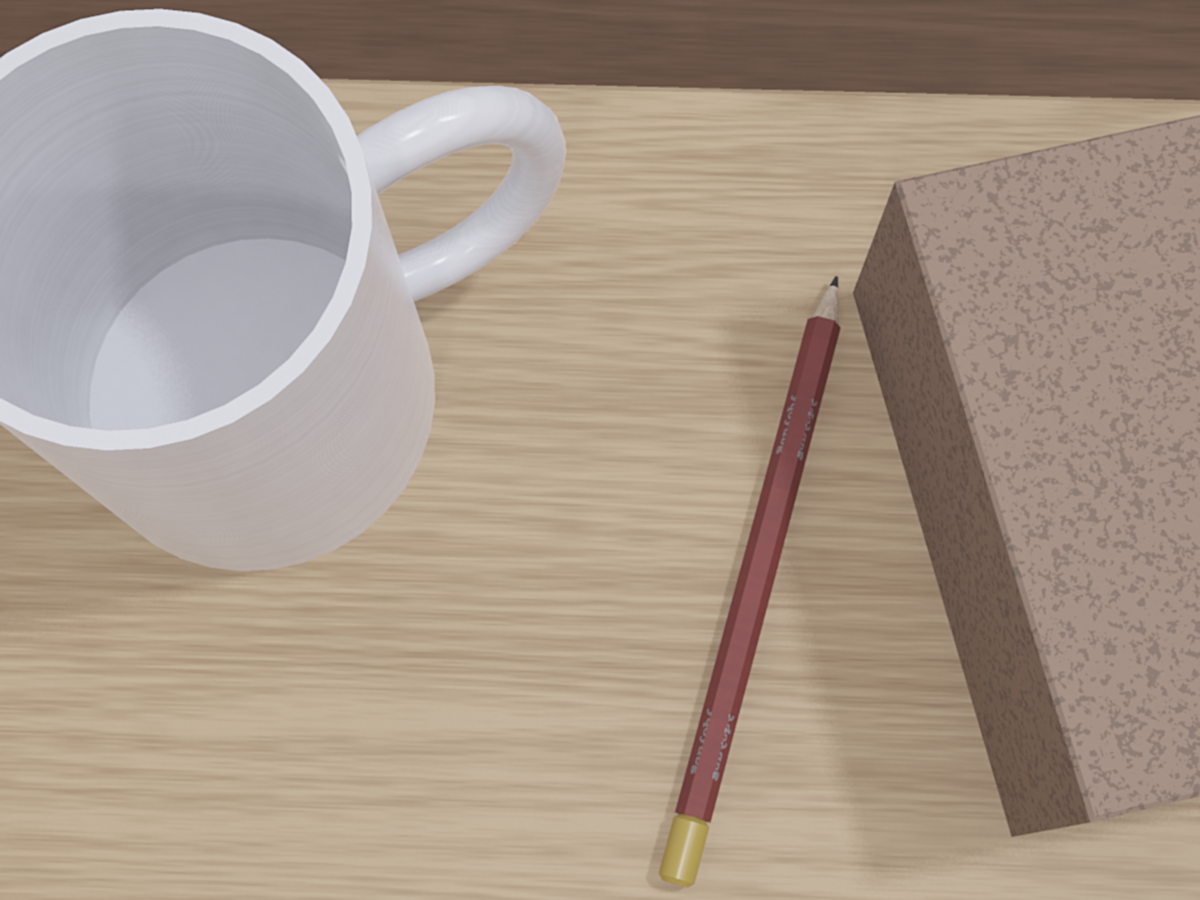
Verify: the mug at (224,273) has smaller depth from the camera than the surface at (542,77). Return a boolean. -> True
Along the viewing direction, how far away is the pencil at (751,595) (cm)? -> 32.3
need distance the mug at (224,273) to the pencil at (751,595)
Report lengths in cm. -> 13.0
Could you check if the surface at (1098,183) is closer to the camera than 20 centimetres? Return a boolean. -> False
